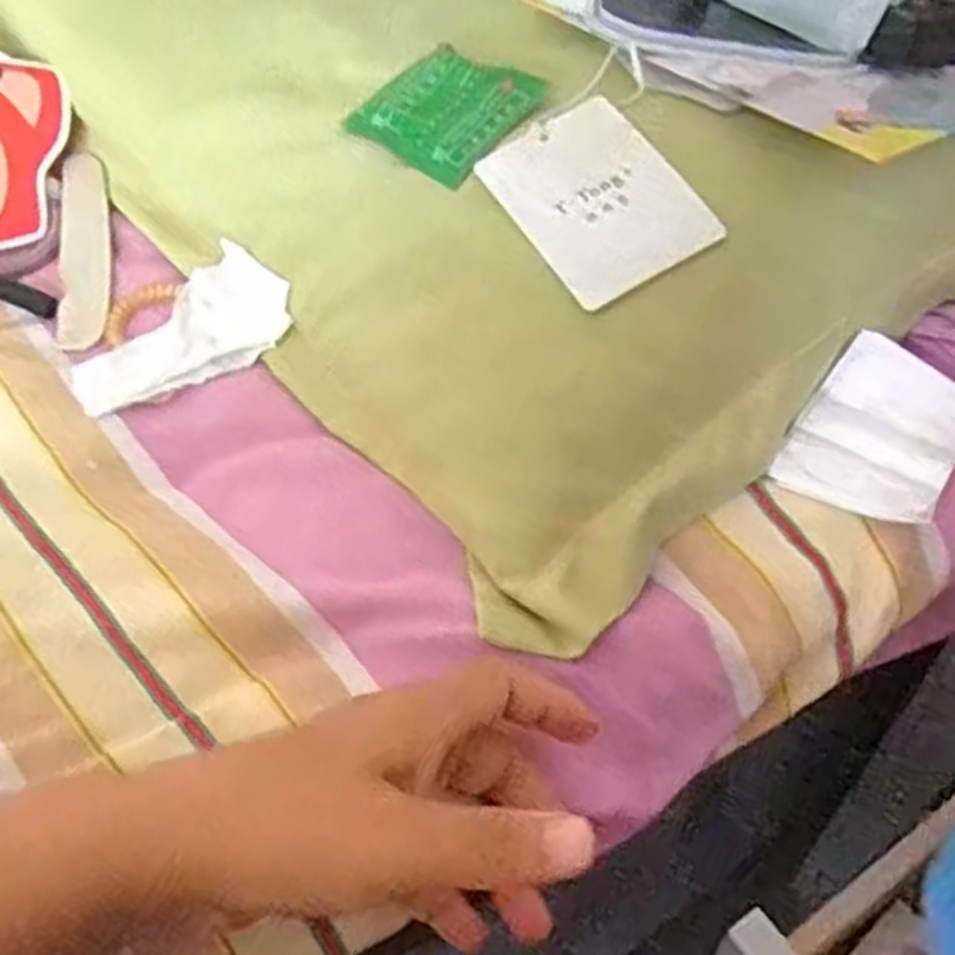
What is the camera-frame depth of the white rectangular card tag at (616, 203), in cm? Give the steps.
Opposite edges: (535, 120), (659, 276)
Physical size across the line of sight ≈ 8.2 cm
Size in the image = √((659 − 535)² + (276 − 120)²) = 199 px
Focal length ≈ 940 px
Distance = focal length × physical size ÷ size in the image = 940 × 8.2 ÷ 199 = 38.7 cm
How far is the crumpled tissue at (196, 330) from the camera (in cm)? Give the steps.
Opposite edges: (92, 417), (269, 269)
Physical size across the line of sight ≈ 10.9 cm
Size in the image = √((269 − 92)² + (417 − 269)²) = 231 px
Distance = focal length × physical size ÷ size in the image = 940 × 10.9 ÷ 231 = 44.4 cm
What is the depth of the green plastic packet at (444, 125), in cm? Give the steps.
Opposite edges: (343, 127), (547, 84)
Physical size across the line of sight ≈ 9.6 cm
Size in the image = √((547 − 343)² + (127 − 84)²) = 208 px
Distance = focal length × physical size ÷ size in the image = 940 × 9.6 ÷ 208 = 43.4 cm
